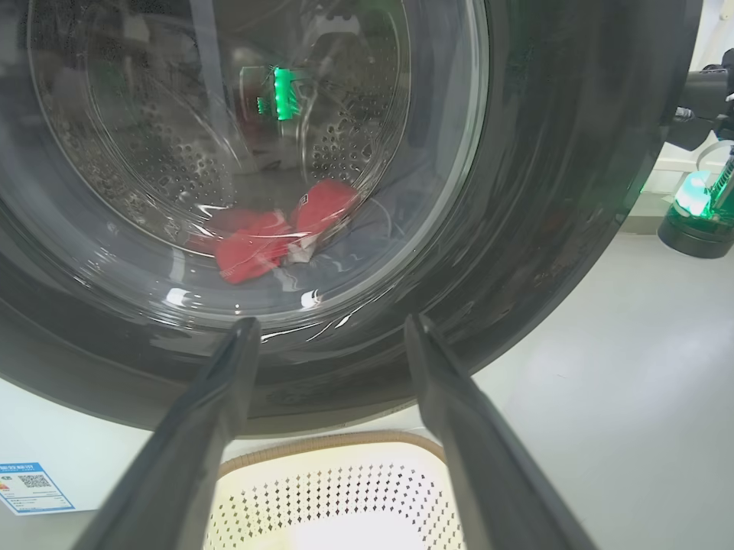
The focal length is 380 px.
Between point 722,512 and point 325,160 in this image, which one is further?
point 722,512

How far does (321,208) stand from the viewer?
34.6 cm

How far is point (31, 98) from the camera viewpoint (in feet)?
0.736

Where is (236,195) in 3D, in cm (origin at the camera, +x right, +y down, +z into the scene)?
(-12.0, -7.3, 33.5)

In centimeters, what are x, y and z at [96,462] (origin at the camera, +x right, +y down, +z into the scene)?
(-28.4, 20.0, 36.6)

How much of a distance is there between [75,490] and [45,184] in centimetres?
36.0

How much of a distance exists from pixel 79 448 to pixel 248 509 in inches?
7.49

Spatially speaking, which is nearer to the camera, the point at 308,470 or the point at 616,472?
the point at 308,470

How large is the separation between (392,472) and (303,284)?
0.897 ft

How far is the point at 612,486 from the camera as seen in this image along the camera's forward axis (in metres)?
0.566

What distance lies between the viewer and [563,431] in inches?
25.04

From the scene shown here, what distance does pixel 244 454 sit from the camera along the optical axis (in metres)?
0.383

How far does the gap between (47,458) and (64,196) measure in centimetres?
28.5

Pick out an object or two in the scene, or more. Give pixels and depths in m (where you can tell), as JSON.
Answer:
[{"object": "blue sticker", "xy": [22, 485], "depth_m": 0.364}, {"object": "clothes", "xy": [271, 241], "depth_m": 0.346}, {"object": "washing machine door", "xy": [569, 190]}]

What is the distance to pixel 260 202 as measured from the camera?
343 millimetres

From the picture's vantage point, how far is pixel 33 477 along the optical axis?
1.179ft

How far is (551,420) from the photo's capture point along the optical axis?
0.655m

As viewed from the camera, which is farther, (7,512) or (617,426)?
(617,426)
